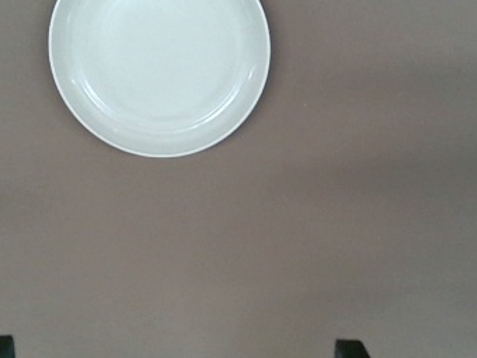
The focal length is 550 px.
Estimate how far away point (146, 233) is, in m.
0.57
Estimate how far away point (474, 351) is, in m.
0.63
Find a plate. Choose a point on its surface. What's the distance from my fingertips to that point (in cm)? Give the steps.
Where the fingertips would meet: at (179, 351), depth ~ 16.4 cm
Plate: at (160, 40), depth ~ 50.3 cm
Forward = object depth - fingertip depth = 50.3 - 16.4 = 33.9 cm
Right of the fingertips ~ -4.0 cm
Down from the fingertips ~ -16.5 cm
Straight-line distance = sqrt(forward**2 + right**2 + down**2) = sqrt(33.9**2 + (-4.0)**2 + (-16.5)**2) = 37.9 cm
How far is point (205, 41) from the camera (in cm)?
50.3
